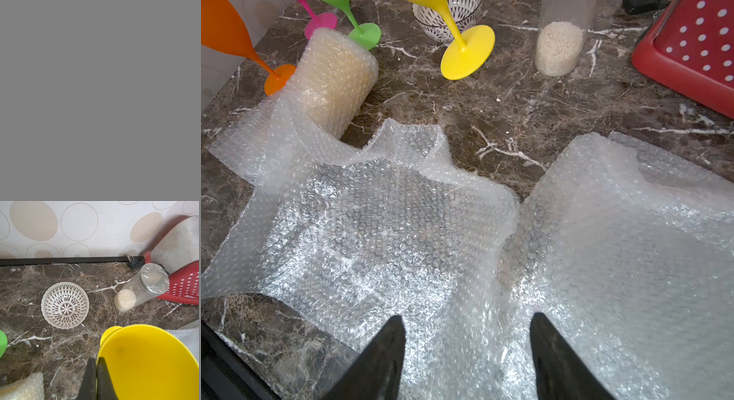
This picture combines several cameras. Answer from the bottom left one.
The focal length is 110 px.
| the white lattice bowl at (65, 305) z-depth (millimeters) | 306 |
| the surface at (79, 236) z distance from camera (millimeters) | 339 |
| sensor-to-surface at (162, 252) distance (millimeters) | 368 |
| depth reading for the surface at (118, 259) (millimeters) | 435 |
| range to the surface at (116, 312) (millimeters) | 357 |
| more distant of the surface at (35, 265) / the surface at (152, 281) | surface at (35, 265) |
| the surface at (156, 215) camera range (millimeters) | 342 |
